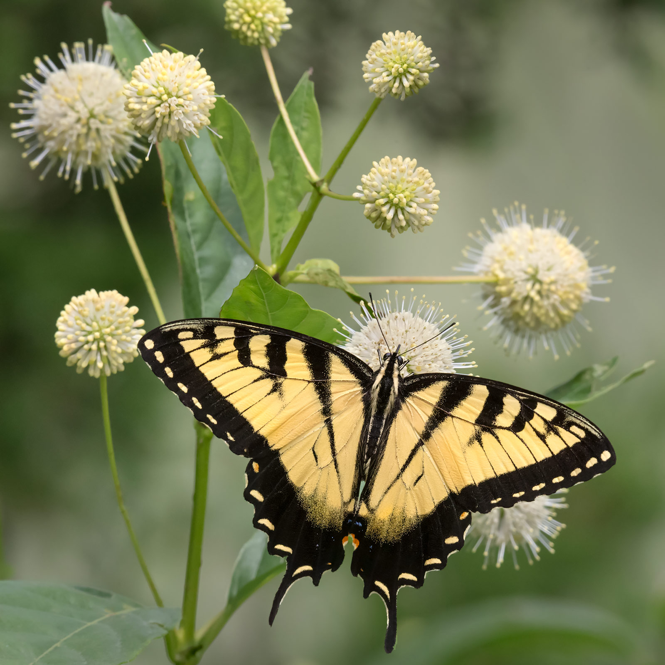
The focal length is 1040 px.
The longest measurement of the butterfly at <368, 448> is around 9.9 centimeters.
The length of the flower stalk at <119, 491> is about 4.6 centimeters.
